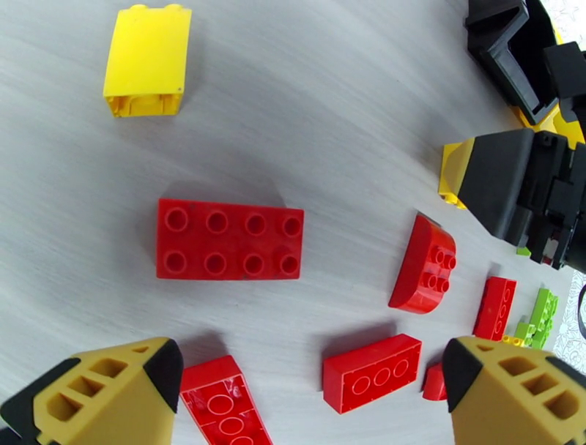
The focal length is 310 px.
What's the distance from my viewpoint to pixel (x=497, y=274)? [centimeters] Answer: around 26.9 cm
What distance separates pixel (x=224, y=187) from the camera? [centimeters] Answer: around 13.7 cm
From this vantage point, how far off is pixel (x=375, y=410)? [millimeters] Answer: around 192 mm
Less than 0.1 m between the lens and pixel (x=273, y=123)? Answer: no
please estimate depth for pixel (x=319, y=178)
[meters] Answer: around 0.161 m
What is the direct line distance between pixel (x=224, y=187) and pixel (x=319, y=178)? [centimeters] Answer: around 5.1 cm
